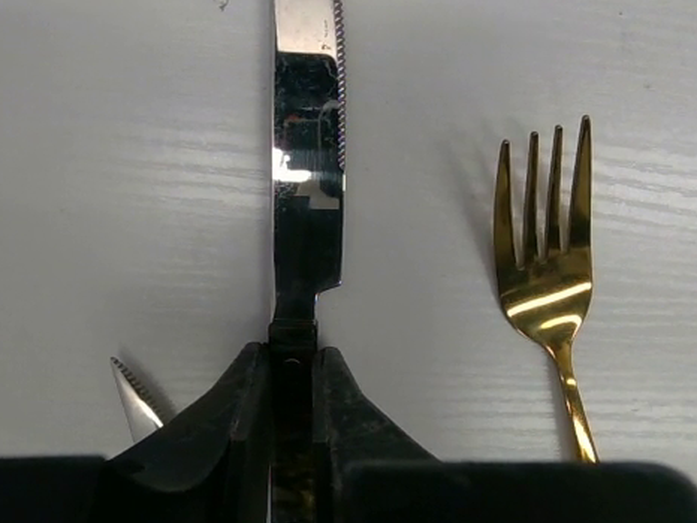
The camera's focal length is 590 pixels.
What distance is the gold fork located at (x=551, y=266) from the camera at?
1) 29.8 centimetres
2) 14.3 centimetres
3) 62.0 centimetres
2
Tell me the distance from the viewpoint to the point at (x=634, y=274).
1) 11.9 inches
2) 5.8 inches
2
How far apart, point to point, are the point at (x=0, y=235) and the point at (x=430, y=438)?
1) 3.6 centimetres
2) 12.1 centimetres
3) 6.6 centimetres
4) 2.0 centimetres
2
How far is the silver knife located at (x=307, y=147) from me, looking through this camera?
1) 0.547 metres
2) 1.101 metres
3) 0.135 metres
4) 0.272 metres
3
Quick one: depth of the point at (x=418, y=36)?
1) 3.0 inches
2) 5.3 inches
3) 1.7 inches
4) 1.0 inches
2
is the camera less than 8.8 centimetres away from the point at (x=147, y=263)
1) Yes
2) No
2
